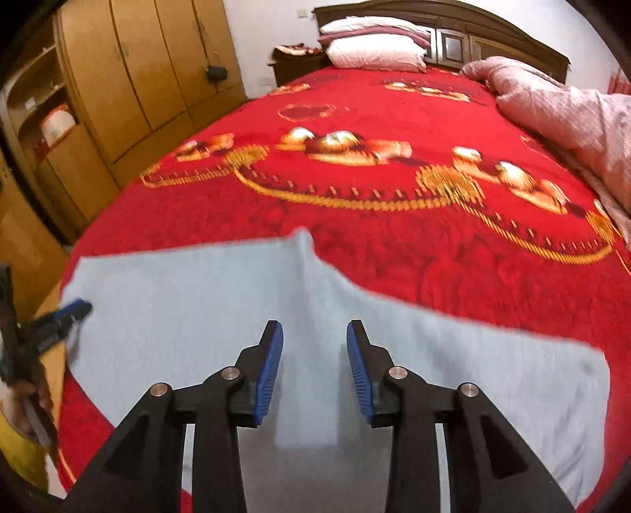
Camera distance of pixel (234,121), in centimetres? No need to be exact. Return JSON.
Answer:
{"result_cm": 54}
Can you measure pixel (174,81) to pixel (286,286), in centimetres? No need to be exact. Return JSON.
Answer:
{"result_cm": 209}
From this vantage point, how far off is pixel (174,81), in centimetres? No need to be exact. Return JSON.
Answer:
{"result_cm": 123}
what is distance of pixel (286,286) to the camera
Give it in centimetres. No need to be exact. Return JSON.
Answer:
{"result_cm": 17}
how far between pixel (234,121) and pixel (290,324)
Give it in centimetres. No need to be exact. Return JSON.
Answer:
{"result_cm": 60}
What's the distance from my viewpoint to pixel (290,377), in centimetres? No need to be exact. Return JSON.
Answer:
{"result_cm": 14}
